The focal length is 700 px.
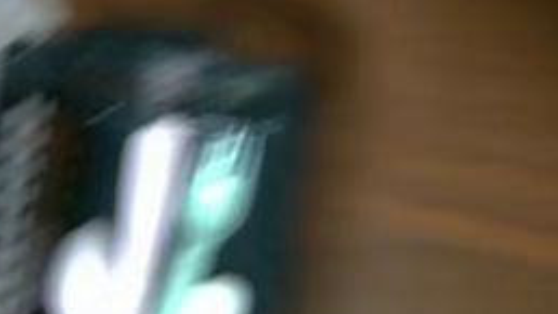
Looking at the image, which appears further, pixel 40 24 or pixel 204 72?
pixel 40 24

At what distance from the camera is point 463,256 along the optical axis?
343 millimetres

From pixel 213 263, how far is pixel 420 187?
0.354 ft

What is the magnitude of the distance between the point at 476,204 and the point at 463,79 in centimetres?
6.2

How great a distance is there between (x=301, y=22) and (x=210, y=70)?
0.106 metres

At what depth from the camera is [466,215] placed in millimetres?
345

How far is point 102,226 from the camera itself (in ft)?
1.138

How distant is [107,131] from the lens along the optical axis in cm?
35.4

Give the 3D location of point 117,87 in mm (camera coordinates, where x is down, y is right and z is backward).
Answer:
(-30, -69, -296)

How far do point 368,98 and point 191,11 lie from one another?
10.4 cm

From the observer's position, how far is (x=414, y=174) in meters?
0.350

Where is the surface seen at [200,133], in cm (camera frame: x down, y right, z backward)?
(-1.2, -4.0, -34.8)

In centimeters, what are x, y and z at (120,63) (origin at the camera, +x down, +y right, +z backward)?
(-3.7, -6.3, -27.5)

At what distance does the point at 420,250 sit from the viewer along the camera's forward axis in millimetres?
345

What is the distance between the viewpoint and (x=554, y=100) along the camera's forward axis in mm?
348

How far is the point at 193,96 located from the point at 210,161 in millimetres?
56

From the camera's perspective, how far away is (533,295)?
33.8cm

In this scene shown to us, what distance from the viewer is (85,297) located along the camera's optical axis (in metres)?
0.343

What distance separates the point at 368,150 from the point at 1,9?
20.3 cm
